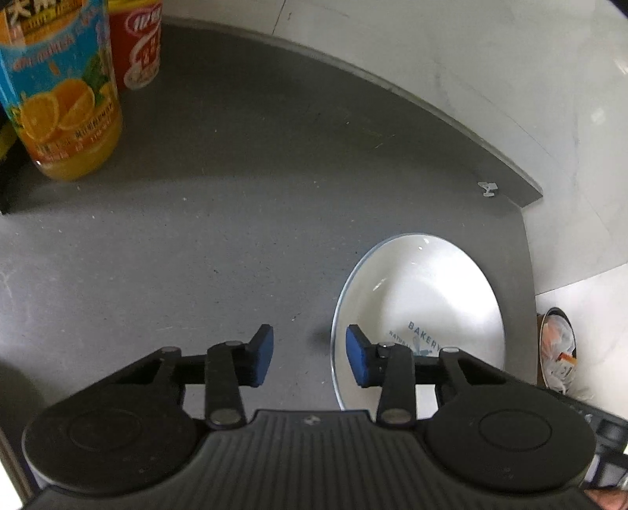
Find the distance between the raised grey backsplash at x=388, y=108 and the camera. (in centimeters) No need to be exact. I'd estimate 27 centimeters.
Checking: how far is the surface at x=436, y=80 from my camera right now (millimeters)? Around 235 millimeters.
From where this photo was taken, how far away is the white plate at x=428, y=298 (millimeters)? It's about 229 millimeters away.
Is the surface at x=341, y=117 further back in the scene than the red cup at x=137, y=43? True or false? true
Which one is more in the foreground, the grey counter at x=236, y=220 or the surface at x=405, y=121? Looks like the grey counter at x=236, y=220.
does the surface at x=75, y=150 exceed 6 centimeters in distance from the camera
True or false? true
